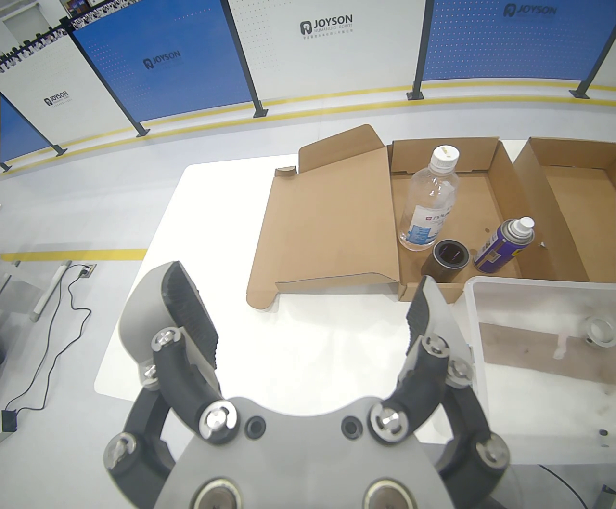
For a 0.5 inches opening, is the white cap at [445, 156] narrow enough?
No

What's the spatial distance between the spray can at [516, 234] and the white cap at [445, 156]?
Roughly 5.8 inches

Is the width of the spray can above 0.9 inches?
Yes

